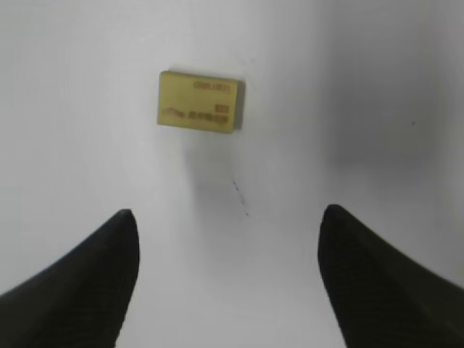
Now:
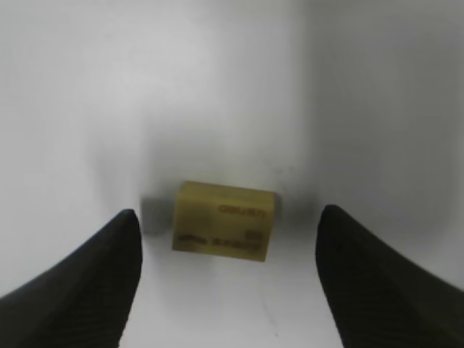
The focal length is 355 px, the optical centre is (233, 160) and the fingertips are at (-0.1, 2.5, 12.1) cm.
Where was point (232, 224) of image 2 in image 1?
[204, 98]
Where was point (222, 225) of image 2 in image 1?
[196, 99]
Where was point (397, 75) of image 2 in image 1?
out of view
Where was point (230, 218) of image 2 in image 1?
[202, 92]
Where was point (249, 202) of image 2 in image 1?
[217, 81]
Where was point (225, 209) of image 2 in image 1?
[198, 84]
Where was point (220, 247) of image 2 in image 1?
[195, 120]
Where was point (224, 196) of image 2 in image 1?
[198, 76]
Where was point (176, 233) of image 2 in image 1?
[160, 108]
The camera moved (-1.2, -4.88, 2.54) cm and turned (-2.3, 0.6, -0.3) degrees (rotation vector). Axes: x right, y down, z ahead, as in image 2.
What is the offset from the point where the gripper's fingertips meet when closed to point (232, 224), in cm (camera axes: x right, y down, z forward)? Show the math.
In image 1: (204, 98)
Lens distortion: small
With the camera's turn undone = (204, 98) rotated by (2.3, -0.6, 0.3) degrees = (200, 83)
Shift in y = 83 - 224 = -141 px
Pixels from centre = 83 - 160 = -77 px
Depth = (focal length * move down - pixels from centre * move ahead) / shift = (355 * (-4.88) - (-77) * 2.54) / (-141) = (-1732.4 - (-195.58)) / (-141) = -1536.82 / (-141) = 10.9 cm
Right of the camera = (x - centre x) * depth / focal length = (232 - 233) * 10.9 / 355 = 0.0 cm
Down from the camera = (y - centre y) * depth / focal length = (224 - 160) * 10.9 / 355 = 2.0 cm
Offset = (right, down, depth) - fingertips = (0.0, 2.0, 10.9) - (-0.1, 2.5, 12.1) = (0.1, -0.5, -1.2) cm
Between the fingers? maybe
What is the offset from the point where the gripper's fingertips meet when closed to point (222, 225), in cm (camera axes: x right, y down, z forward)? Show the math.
In image 1: (196, 99)
Lens distortion: small
With the camera's turn undone = (196, 99) rotated by (2.3, -0.6, 0.3) degrees = (192, 84)
Shift in y = 84 - 225 = -141 px
Pixels from centre = 84 - 160 = -76 px
Depth = (focal length * move down - pixels from centre * move ahead) / shift = (355 * (-4.88) - (-76) * 2.54) / (-141) = (-1732.4 - (-193.04)) / (-141) = -1539.36 / (-141) = 10.9 cm
Right of the camera = (x - centre x) * depth / focal length = (222 - 233) * 10.9 / 355 = -0.3 cm
Down from the camera = (y - centre y) * depth / focal length = (225 - 160) * 10.9 / 355 = 2.0 cm
Offset = (right, down, depth) - fingertips = (-0.3, 2.0, 10.9) - (-0.1, 2.5, 12.1) = (-0.2, -0.5, -1.2) cm
Between the fingers? yes
